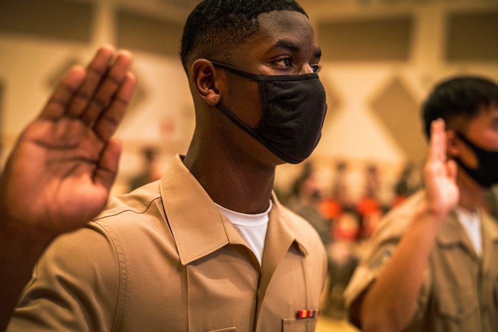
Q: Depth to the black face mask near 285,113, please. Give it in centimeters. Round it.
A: ~90 cm.
